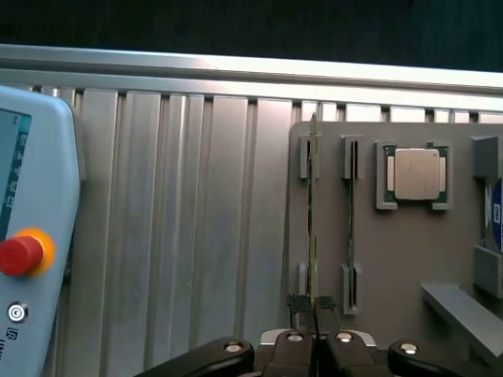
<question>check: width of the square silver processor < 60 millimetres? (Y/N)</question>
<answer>Y</answer>
